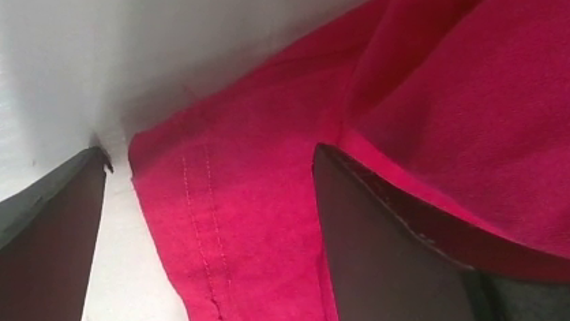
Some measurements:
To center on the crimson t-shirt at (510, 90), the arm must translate right.
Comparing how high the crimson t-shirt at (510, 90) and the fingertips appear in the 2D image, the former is higher.
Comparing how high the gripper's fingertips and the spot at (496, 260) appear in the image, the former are higher.
